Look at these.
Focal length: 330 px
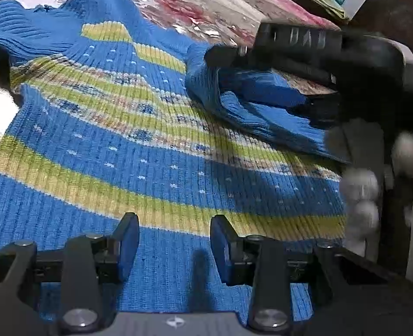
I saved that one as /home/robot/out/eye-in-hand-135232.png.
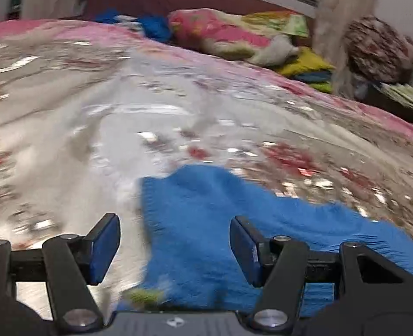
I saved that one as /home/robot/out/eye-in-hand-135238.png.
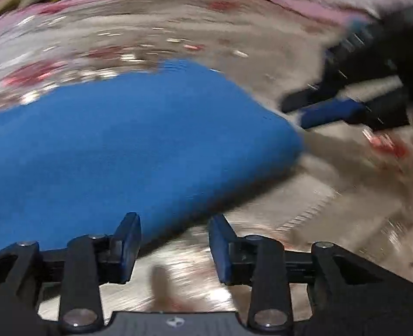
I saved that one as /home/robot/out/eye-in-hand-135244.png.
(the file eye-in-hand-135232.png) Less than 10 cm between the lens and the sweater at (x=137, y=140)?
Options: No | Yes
No
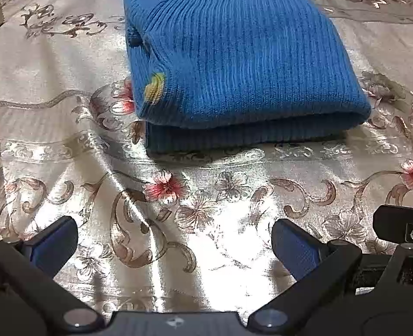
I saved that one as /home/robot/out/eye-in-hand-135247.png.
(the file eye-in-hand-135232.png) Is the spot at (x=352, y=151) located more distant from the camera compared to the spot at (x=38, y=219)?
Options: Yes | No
Yes
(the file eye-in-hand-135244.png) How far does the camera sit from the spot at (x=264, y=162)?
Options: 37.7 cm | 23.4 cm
23.4 cm
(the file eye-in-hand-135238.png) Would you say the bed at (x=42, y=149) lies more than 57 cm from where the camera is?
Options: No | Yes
No
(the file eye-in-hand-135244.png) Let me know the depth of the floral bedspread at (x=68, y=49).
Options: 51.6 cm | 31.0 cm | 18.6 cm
51.6 cm
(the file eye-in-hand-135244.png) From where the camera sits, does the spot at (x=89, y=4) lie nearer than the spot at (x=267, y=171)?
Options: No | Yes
No
